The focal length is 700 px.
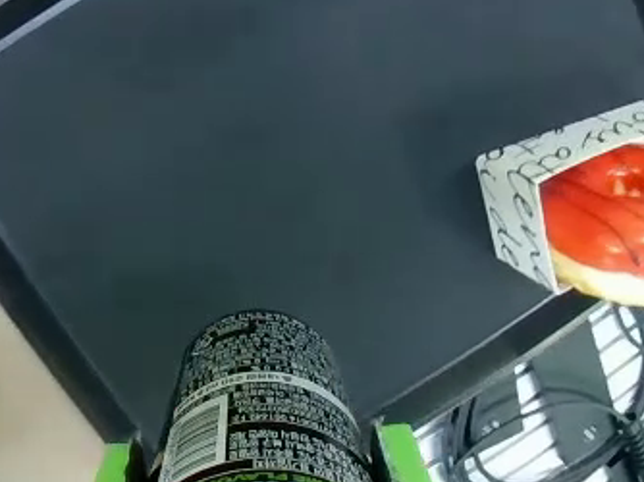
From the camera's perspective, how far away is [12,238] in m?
0.275

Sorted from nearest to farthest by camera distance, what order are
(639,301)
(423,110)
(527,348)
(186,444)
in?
(186,444) < (639,301) < (423,110) < (527,348)

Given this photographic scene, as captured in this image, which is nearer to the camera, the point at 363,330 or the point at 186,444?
the point at 186,444

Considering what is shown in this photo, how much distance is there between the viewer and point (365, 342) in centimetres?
33.2

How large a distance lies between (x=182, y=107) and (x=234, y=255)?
0.068m

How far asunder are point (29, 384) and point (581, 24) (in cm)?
31.3

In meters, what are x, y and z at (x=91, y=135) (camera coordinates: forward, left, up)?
(0.273, 0.093, 0.044)

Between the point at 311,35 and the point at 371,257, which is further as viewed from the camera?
the point at 371,257

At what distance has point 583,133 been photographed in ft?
1.020

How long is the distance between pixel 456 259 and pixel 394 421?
0.284 ft

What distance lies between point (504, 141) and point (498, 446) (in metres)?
0.326

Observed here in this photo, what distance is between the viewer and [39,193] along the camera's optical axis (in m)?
0.274

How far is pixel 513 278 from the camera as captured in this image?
0.344 meters

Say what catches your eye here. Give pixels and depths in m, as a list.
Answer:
- can [263, 465]: 0.115 m

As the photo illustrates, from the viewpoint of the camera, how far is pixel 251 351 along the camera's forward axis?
0.531ft

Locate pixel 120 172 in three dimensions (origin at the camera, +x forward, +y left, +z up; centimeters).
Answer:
(28.0, 8.3, 2.9)

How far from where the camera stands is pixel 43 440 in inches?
11.99

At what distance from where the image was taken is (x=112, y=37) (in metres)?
0.264
